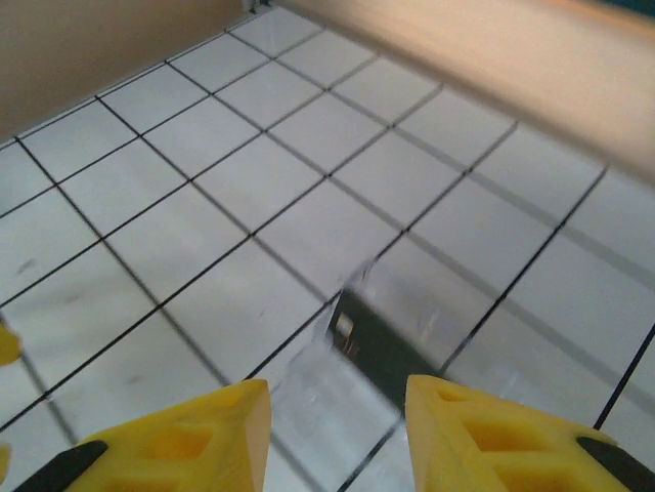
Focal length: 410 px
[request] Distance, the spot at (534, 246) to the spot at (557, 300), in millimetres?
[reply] 53 mm
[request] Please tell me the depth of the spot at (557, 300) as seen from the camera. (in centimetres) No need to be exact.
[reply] I'd say 33 cm.
